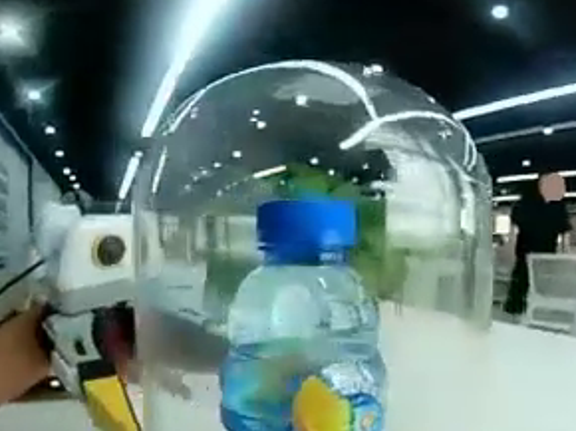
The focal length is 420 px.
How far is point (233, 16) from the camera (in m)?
2.821
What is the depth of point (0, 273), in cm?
413.6
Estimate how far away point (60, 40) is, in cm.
284.7
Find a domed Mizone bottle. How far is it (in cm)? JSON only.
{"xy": [304, 404], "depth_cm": 14.4}
